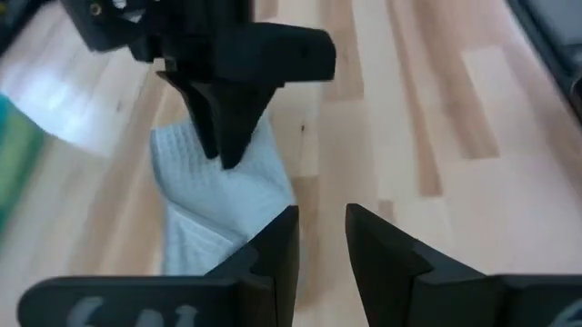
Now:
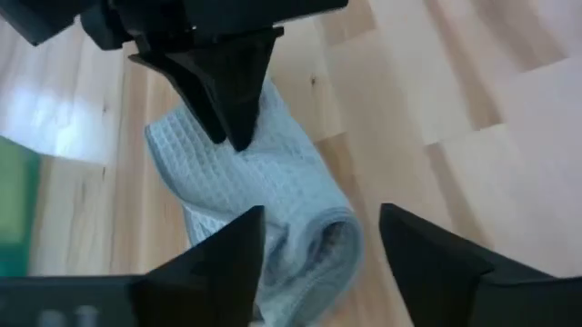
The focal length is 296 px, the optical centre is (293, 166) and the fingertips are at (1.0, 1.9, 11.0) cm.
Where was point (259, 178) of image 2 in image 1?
[237, 194]
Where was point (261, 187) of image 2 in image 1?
[237, 201]
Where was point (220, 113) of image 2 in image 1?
[218, 134]
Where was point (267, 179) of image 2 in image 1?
[244, 196]
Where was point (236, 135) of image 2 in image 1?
[227, 156]
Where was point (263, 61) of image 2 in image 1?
[262, 101]
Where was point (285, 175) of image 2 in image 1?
[259, 196]
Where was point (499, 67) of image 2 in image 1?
[449, 151]
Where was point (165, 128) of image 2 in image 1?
[168, 135]
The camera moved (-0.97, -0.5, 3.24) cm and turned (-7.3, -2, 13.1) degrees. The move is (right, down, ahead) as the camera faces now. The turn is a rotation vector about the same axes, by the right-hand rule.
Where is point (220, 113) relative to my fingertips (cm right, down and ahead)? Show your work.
Same point in image 1: (218, 134)
Lens distortion: small
Without the rotation = (218, 134) rotated by (7.3, 2, -13.1) degrees = (218, 113)
Parallax in x = 218 - 220 = -2 px, too small to triangulate
Estimated depth ≈ 17.4 cm
Right of the camera = (x - centre x) × depth / focal length = (220 - 293) × 17.4 / 296 = -4.3 cm
Down from the camera = (y - centre y) × depth / focal length = (113 - 166) × 17.4 / 296 = -3.1 cm
From the fingertips = (right, down, depth) - fingertips = (-4.3, -3.1, 17.4) - (1.0, 1.9, 11.0) = (-5.3, -5.0, 6.4) cm
Would closing now pinch that exact spot? no
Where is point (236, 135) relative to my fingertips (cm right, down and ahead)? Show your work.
Same point in image 1: (227, 156)
Lens distortion: small
Without the rotation = (227, 156) rotated by (7.3, 2, -13.1) degrees = (232, 133)
Parallax in x = 232 - 236 = -4 px, too small to triangulate
Estimated depth ≈ 18.6 cm
Right of the camera = (x - centre x) × depth / focal length = (236 - 293) × 18.6 / 296 = -3.6 cm
Down from the camera = (y - centre y) × depth / focal length = (135 - 166) × 18.6 / 296 = -1.9 cm
From the fingertips = (right, down, depth) - fingertips = (-3.6, -1.9, 18.6) - (1.0, 1.9, 11.0) = (-4.6, -3.8, 7.6) cm
Would closing now pinch that exact spot? no
